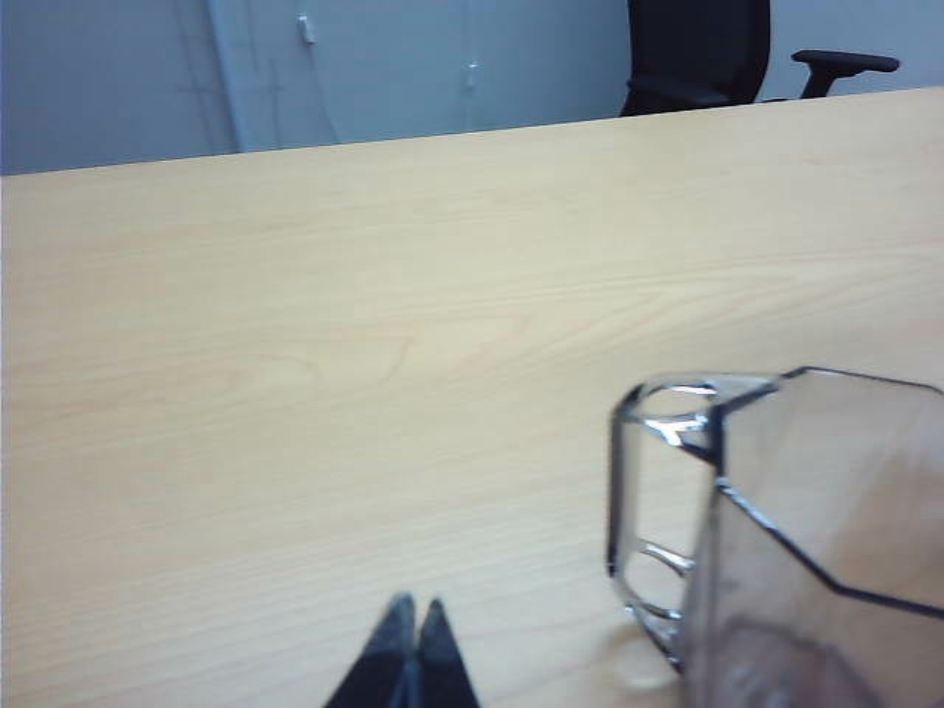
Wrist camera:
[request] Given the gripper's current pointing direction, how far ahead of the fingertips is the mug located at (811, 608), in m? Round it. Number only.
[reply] 0.03
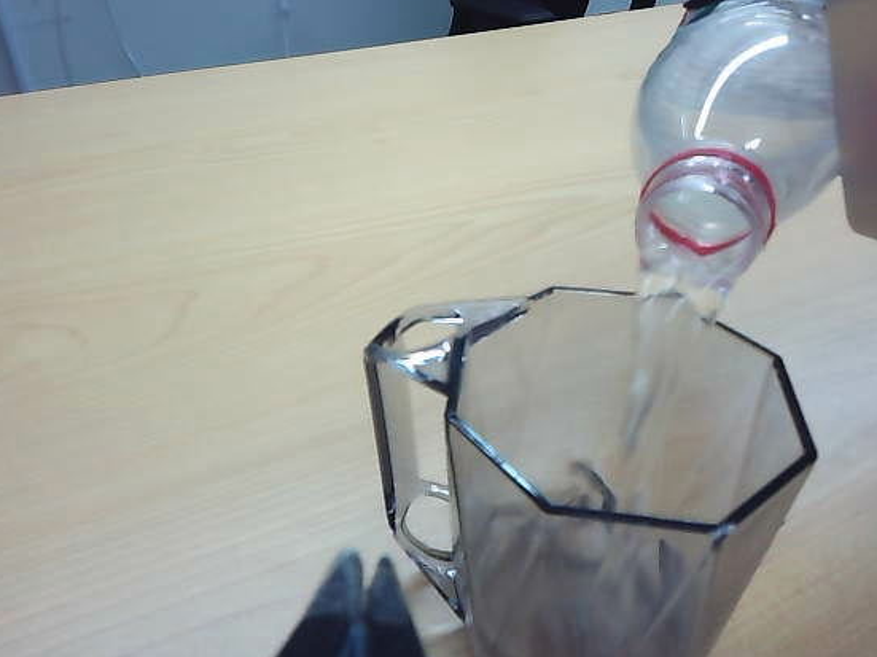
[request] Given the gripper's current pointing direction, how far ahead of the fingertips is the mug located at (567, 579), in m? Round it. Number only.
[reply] 0.04
